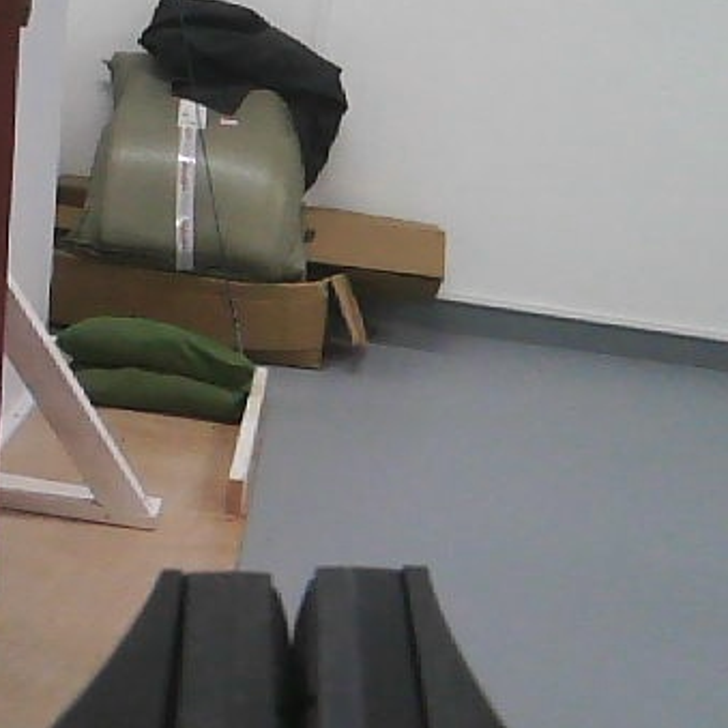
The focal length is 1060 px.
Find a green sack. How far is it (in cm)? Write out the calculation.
Pixel: (142, 344)
Opposite edges: (61, 334), (252, 364)
Apparent size = √((252 − 61)² + (364 − 334)²) = 193 px
True size ≈ 45.6 cm
Depth = focal length × true size / apparent size = 1060 × 45.6 / 193 = 250.4 cm
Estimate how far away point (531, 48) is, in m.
3.212
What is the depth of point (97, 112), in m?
3.341
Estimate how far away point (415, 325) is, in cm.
354.4
